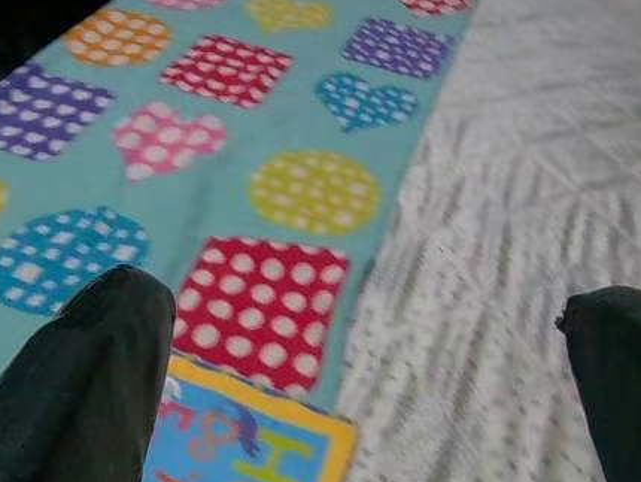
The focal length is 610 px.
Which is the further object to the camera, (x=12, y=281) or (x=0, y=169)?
(x=0, y=169)

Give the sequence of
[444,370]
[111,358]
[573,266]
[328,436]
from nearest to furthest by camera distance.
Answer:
[111,358]
[328,436]
[444,370]
[573,266]

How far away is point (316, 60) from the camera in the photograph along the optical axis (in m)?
0.814

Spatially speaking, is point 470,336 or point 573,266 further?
point 573,266

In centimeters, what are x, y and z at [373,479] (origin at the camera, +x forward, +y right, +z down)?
(41.4, 3.7, 16.7)

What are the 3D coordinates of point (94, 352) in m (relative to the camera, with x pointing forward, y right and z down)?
(0.070, -0.026, 0.013)

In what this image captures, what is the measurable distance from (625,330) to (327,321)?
42.0cm

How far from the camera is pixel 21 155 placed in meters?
0.621

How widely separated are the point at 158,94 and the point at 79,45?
0.482 ft

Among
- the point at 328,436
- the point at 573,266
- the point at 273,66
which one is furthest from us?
the point at 273,66

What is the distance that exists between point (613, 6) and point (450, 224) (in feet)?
2.284

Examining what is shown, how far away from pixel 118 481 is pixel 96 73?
2.432 ft

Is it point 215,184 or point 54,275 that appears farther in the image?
point 215,184

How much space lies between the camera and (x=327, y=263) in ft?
1.780

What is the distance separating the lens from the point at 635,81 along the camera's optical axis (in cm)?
87.5

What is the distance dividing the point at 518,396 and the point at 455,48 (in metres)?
0.572

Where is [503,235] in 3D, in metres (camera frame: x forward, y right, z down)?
(0.608, 0.182, -0.005)

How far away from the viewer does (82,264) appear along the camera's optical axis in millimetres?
526

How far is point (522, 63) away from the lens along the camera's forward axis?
0.876 meters

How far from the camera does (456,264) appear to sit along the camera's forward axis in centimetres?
57.2

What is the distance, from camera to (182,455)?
0.400 metres

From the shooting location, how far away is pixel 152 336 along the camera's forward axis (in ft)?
0.294

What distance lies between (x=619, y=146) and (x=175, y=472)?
640 millimetres
